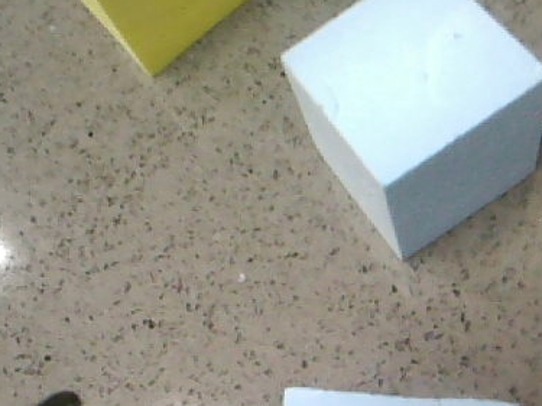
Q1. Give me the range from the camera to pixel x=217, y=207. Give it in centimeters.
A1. About 28.2 centimeters

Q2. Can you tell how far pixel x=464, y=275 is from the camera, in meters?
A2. About 0.245 meters

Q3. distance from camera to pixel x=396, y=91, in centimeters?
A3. About 21.5 centimeters

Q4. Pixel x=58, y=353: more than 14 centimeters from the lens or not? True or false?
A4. True

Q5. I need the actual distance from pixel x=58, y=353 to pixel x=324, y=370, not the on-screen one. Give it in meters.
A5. About 0.103 meters

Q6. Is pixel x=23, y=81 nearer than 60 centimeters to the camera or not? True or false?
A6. True

